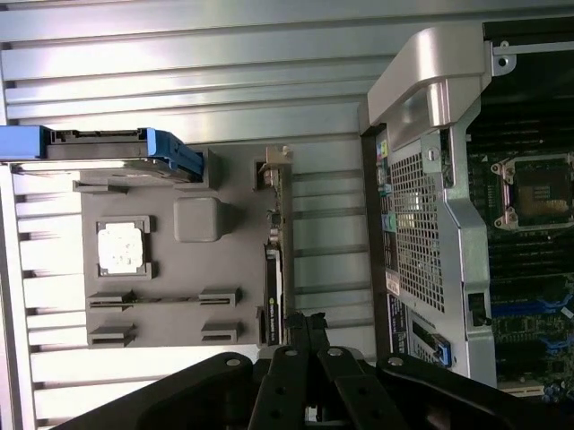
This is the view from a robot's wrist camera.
Measured from the camera, pixel 131,18 is 37.0 cm away.
The distance from the camera to the gpu near 273,260 is 29.1 cm.
Between pixel 299,93 and pixel 188,153, the one that lies farther from the camera is pixel 299,93.
The photo places pixel 351,174 at a depth of 37.3 cm.
